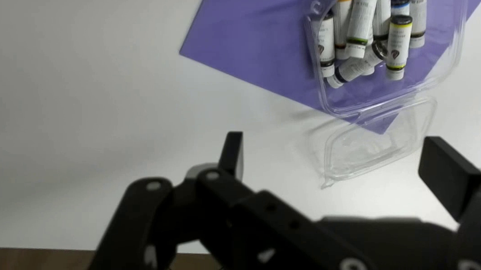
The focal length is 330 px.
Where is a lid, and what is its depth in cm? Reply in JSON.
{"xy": [365, 141], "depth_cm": 50.6}
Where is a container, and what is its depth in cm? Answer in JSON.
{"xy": [379, 106], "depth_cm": 47.7}
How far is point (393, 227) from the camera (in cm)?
9.4
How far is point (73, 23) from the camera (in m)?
0.322
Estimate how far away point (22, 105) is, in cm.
34.8
